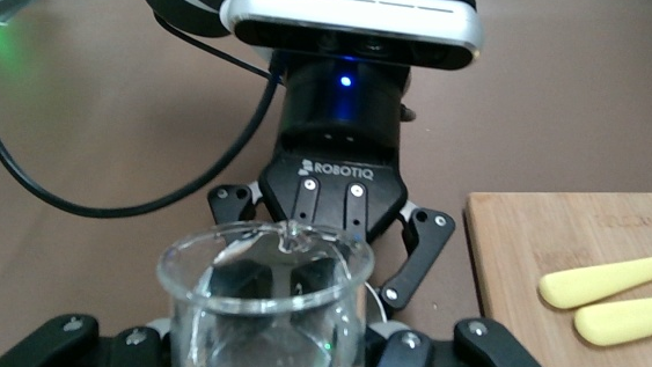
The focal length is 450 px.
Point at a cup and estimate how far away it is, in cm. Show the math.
Position in the image: (269, 321)
Edges: (171, 316), (364, 316)
Span in pixels = 364 - 171 = 193 px
Actual span: about 4.5 cm
Distance from the camera = focal length * actual span / span in pixels = 450 * 4.5 / 193 = 10.5 cm
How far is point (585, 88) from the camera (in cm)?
43.8
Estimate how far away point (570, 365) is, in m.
0.248
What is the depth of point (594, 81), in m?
0.446
